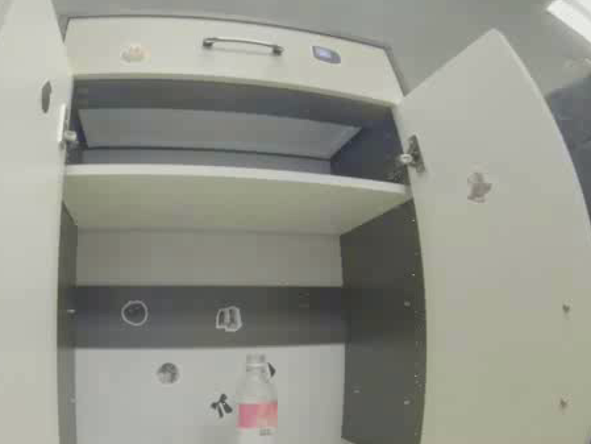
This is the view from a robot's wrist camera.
Operator: How far away from the viewer does the bottle at (254, 419) sit?
Robot: about 490 mm
Operator: What's the range from the camera to point (25, 393)?
Robot: about 268 mm
Operator: From the camera's point of view, is point (50, 247) more than 640 mm away?
Robot: nope
Operator: Tell me the distance from the viewpoint to point (115, 42).
Robot: about 564 mm
Operator: How much extra depth does point (300, 162) have over point (424, 351)?
Robot: about 309 mm
Operator: What depth does the camera see point (445, 144) at?
Robot: about 565 mm
Operator: I want to know how far point (50, 247) is from the bottle at (254, 419).
Robot: about 356 mm
